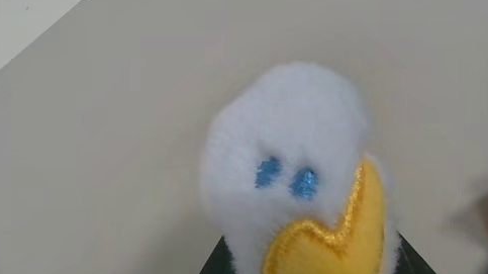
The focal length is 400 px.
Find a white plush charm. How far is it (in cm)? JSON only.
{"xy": [296, 202], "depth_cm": 6.4}
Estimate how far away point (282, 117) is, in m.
0.080
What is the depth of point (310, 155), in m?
0.065
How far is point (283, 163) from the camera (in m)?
0.066
